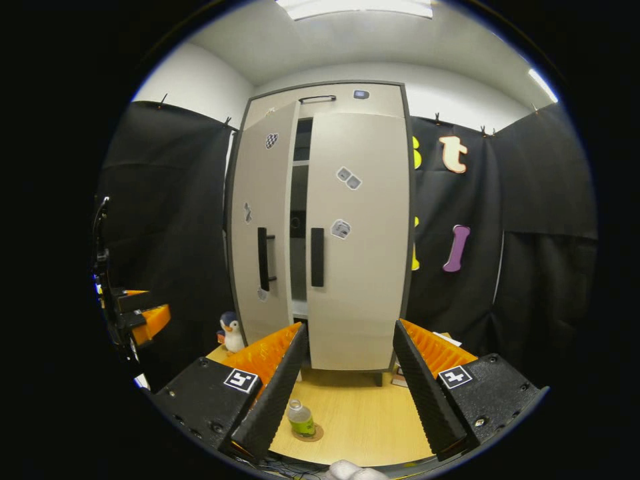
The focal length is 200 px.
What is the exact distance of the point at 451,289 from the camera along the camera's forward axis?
37.15 inches

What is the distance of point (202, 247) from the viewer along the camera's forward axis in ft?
2.625

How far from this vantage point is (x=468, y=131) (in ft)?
2.696

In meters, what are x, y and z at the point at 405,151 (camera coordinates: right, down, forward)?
(0.205, -0.260, 0.427)

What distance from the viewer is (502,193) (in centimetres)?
79.6

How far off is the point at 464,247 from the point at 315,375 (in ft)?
3.431

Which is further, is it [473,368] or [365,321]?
[365,321]

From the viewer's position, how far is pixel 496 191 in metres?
0.813

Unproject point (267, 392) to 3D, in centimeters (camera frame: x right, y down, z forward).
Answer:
(-2.8, 7.6, 6.2)

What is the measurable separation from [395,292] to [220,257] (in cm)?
76.1

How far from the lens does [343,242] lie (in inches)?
17.76

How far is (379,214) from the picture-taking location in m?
0.439

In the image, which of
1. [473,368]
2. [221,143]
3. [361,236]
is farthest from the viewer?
[221,143]

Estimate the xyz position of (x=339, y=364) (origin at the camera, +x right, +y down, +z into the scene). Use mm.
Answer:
(45, 418, 490)

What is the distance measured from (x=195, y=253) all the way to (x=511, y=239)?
1.687 meters

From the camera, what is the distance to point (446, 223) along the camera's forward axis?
36.67 inches

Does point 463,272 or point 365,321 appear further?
point 463,272

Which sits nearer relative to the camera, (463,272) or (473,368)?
(473,368)

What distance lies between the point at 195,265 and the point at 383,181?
863mm

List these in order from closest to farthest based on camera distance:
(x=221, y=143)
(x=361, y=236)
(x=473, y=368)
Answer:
(x=473, y=368)
(x=361, y=236)
(x=221, y=143)

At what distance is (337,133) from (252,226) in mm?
349

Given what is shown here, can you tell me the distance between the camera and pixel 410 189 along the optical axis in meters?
0.436

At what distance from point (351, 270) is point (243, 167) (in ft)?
1.511
